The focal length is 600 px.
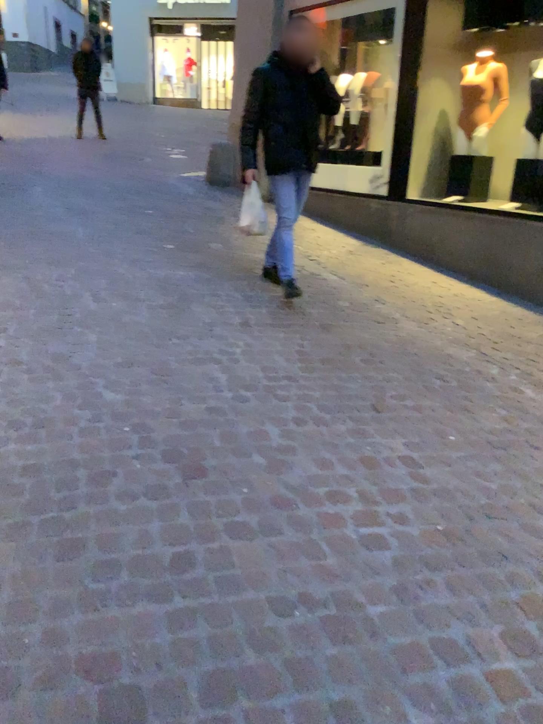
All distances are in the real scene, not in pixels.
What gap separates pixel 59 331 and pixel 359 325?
1809 millimetres

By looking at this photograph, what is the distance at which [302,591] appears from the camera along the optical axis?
64.8 inches

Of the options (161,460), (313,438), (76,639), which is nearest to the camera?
(76,639)

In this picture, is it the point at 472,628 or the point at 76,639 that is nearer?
the point at 76,639

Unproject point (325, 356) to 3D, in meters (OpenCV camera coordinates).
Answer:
(0.30, 0.01, 3.30)

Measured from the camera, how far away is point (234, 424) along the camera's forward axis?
2.46 m

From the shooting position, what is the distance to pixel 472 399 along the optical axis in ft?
10.0

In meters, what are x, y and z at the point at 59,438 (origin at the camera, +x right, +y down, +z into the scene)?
(-0.80, 0.32, 2.26)

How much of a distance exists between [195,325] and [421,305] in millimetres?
1765

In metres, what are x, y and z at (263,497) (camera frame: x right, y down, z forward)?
(-0.02, 0.48, 2.01)

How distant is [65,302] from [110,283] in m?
0.46

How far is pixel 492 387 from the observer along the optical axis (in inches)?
127

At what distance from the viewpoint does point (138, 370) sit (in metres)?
2.87

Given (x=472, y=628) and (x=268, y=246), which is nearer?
(x=472, y=628)

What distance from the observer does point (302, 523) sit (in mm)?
1918

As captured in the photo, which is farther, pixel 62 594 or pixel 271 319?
pixel 271 319

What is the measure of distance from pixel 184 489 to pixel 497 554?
3.41ft

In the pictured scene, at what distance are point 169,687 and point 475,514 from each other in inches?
48.6

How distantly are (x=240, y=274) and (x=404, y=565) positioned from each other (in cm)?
300

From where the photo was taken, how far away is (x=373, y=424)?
2643mm

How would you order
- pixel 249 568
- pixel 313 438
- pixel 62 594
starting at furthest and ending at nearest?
pixel 313 438
pixel 249 568
pixel 62 594

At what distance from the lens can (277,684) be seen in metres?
1.36

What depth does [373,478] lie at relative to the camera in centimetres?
223
